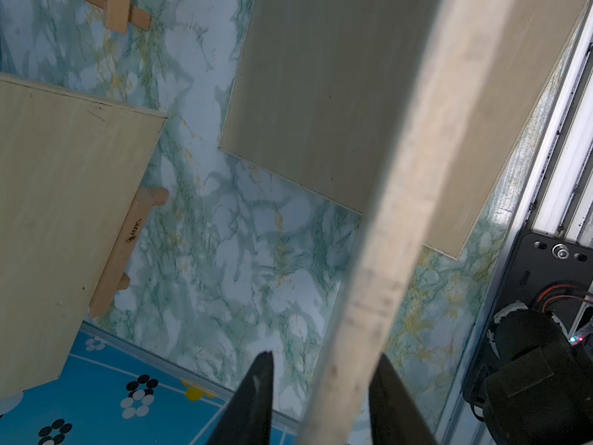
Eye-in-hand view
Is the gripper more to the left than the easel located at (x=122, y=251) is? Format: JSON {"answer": false}
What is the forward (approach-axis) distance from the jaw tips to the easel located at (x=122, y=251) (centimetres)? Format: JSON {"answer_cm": 29.7}
